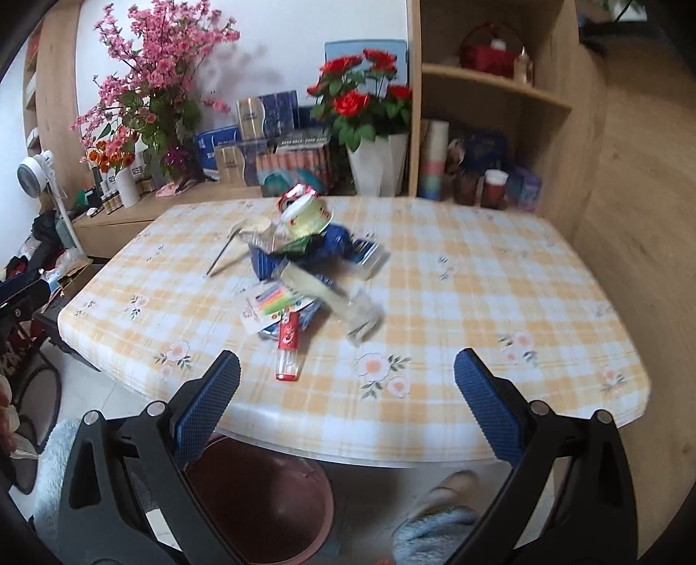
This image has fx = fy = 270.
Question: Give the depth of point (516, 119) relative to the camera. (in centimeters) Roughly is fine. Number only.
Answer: 70

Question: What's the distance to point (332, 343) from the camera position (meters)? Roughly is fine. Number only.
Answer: 0.33

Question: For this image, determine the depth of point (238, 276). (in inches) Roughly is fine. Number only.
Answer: 17

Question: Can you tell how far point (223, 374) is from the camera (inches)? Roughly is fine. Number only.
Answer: 4

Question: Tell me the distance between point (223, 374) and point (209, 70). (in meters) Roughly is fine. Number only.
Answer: 1.28

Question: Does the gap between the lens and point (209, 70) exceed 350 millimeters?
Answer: Yes

